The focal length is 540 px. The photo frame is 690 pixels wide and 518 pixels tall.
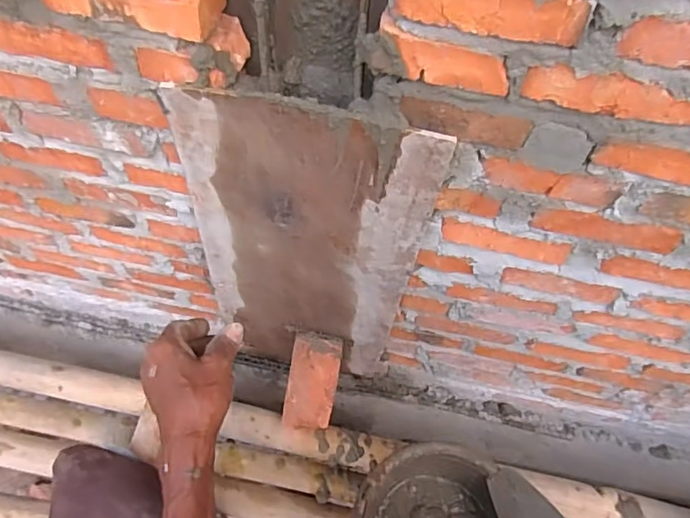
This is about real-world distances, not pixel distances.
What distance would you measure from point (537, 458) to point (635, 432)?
21.5cm

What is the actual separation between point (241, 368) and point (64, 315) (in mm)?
385

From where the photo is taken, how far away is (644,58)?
428mm

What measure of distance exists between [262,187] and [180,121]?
0.390 feet

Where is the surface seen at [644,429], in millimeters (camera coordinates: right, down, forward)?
(570, 325, 1020)

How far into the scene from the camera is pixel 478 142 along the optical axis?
53.5 centimetres

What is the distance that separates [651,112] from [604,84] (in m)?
0.05

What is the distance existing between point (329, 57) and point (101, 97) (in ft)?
0.84

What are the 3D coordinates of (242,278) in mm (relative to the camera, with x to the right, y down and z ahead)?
(-158, 30, 829)

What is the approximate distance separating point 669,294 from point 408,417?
60.1 centimetres

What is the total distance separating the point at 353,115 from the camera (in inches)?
20.70

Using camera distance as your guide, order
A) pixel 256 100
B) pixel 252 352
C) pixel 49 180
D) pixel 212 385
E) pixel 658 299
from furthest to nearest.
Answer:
pixel 252 352
pixel 49 180
pixel 658 299
pixel 256 100
pixel 212 385

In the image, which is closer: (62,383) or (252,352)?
(62,383)

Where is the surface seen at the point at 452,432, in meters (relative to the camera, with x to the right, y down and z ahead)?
(0.226, 0.363, 1.123)

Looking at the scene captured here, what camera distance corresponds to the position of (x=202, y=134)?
0.58 m

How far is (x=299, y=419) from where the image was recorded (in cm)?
90.7

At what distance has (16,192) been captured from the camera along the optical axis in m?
0.78

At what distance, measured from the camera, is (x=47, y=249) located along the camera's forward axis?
0.93 m

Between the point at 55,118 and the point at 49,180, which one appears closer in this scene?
the point at 55,118

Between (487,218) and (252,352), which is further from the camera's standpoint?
(252,352)

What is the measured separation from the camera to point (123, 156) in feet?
2.20

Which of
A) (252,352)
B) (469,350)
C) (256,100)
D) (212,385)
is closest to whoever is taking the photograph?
(212,385)

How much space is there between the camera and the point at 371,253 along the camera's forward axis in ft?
2.32
